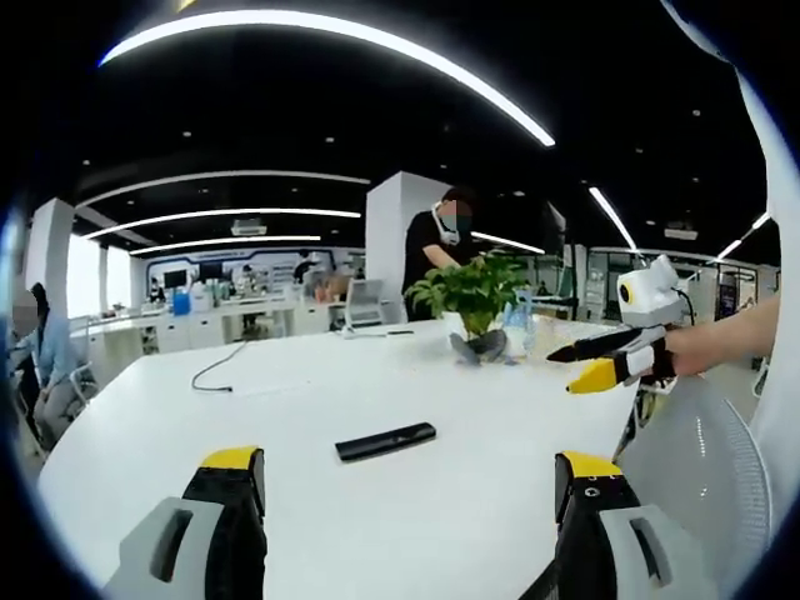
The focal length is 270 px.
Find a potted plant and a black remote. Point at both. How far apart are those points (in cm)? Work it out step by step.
Potted plant: at (473, 290), depth ~ 76.7 cm
Black remote: at (376, 444), depth ~ 33.8 cm
Difference in the image plane ~ 34.8 cm
Depth difference = 76.7 - 33.8 = 42.9 cm
Distance = sqrt(difference in the image plane**2 + depth difference**2) = sqrt(34.8**2 + 42.9**2) = 55.2 cm
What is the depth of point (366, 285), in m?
2.856
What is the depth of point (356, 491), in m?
0.258
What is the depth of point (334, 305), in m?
2.792
